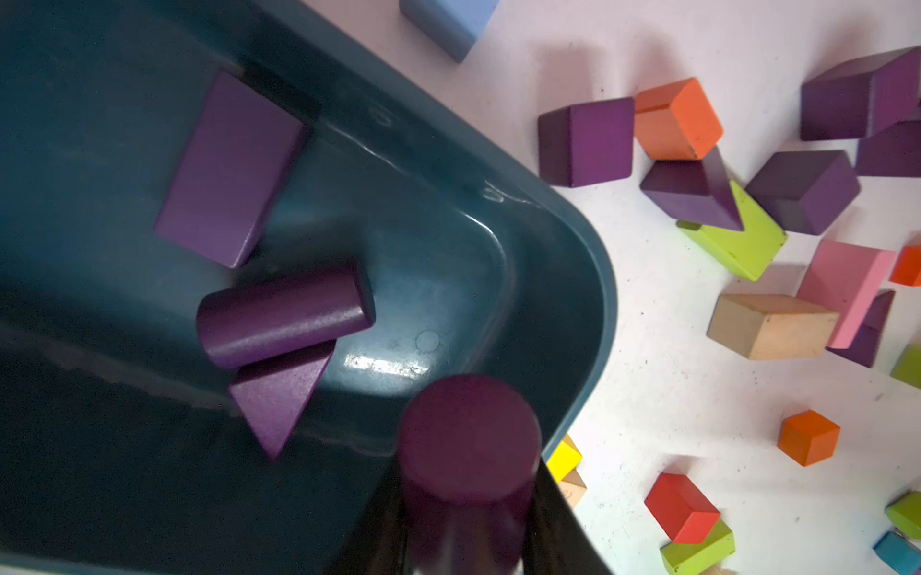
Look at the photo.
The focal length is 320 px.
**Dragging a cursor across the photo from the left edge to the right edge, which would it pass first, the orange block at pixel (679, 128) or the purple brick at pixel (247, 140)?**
The purple brick.

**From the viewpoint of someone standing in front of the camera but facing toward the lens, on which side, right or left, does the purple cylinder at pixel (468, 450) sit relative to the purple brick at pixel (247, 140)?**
Left.

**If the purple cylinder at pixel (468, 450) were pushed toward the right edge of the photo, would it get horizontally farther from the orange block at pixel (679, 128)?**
No.

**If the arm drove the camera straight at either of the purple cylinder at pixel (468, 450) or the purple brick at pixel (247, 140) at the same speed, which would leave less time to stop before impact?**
The purple cylinder.

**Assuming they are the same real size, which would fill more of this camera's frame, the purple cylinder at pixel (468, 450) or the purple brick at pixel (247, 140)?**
The purple cylinder.

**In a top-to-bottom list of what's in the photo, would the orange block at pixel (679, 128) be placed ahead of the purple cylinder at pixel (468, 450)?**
Yes.

